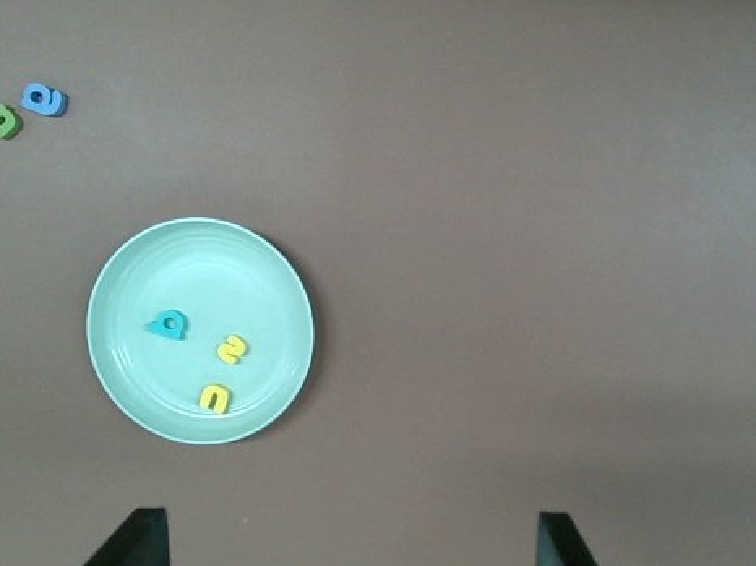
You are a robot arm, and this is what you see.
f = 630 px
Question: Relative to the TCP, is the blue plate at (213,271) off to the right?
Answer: No.

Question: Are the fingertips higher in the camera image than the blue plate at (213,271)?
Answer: No.

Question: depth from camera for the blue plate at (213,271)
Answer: The depth is 55.7 centimetres.

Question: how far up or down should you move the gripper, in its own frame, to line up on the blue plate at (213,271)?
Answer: Estimate: 3.7 centimetres up.

